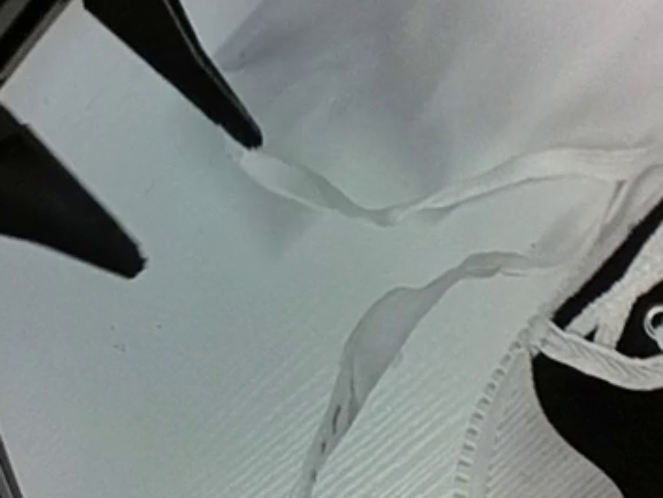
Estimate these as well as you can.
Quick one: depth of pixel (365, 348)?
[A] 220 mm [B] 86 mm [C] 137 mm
A

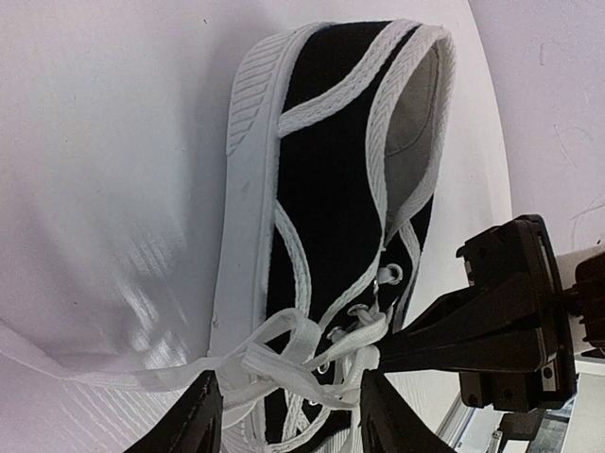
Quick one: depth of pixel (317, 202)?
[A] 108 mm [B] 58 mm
A

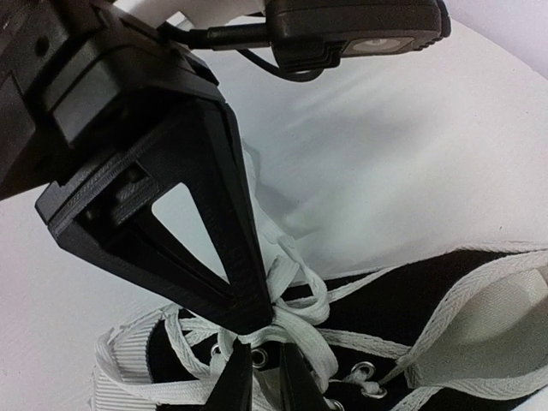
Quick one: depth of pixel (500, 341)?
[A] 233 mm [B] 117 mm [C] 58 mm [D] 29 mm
B

